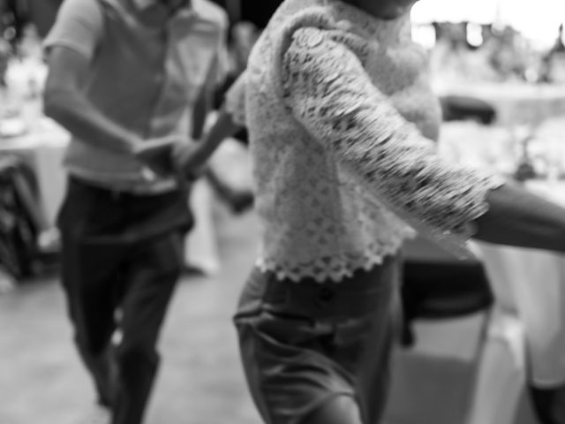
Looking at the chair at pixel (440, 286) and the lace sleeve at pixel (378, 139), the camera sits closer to the lace sleeve.
